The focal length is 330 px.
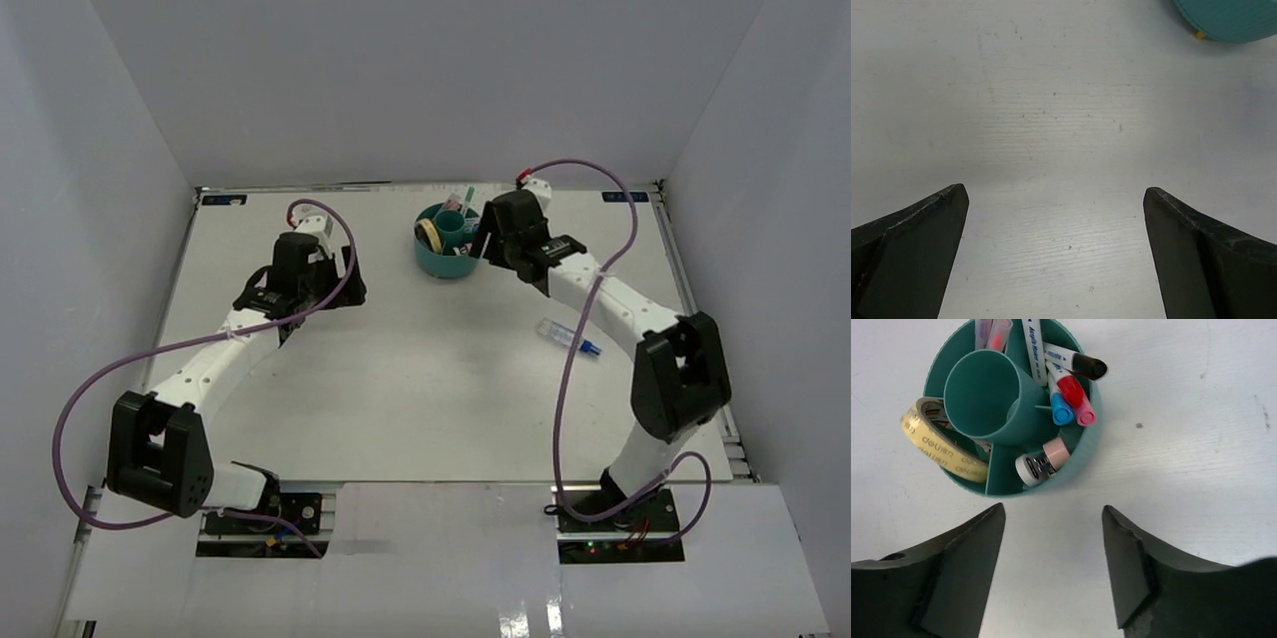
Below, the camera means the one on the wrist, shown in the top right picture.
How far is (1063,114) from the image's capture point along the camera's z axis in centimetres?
29.0

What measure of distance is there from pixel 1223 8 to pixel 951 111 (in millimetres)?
235

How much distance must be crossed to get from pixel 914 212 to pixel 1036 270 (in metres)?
0.198

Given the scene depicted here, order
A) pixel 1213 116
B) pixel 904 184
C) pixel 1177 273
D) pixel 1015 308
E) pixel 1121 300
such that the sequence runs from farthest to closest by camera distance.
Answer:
pixel 1213 116 > pixel 1121 300 > pixel 1015 308 > pixel 904 184 > pixel 1177 273

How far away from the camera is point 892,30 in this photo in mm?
259

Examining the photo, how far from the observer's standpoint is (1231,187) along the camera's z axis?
33.0 cm

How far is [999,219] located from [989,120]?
0.084 meters

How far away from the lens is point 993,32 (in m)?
0.276

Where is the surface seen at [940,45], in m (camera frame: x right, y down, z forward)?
(-0.102, -0.094, 0.267)

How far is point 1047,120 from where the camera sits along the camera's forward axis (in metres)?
0.287

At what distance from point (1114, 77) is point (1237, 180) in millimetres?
167

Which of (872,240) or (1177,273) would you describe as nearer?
(872,240)

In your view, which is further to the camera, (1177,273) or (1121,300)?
(1121,300)

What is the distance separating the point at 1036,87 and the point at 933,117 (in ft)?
0.293

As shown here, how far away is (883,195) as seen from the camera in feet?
0.849

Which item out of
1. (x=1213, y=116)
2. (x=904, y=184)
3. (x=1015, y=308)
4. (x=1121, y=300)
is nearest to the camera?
(x=904, y=184)

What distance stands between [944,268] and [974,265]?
0.524 feet

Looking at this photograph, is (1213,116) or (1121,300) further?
(1213,116)

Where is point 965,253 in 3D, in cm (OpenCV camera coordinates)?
(-8.3, 8.0, 27.3)

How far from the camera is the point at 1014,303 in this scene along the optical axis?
283mm

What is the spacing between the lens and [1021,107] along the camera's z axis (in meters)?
0.282

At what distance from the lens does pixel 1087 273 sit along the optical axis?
297 millimetres

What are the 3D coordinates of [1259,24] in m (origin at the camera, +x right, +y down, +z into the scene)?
(0.157, -0.108, 0.255)
